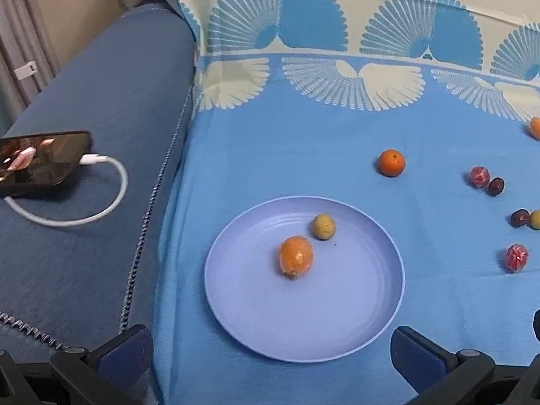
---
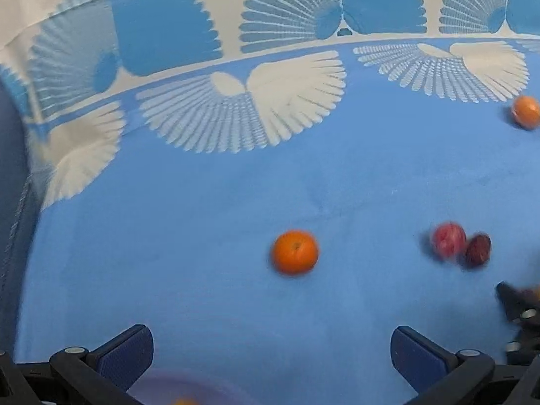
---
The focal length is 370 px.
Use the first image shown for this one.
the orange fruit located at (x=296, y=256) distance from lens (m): 0.37
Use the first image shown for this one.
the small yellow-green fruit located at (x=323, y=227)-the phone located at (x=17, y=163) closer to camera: phone
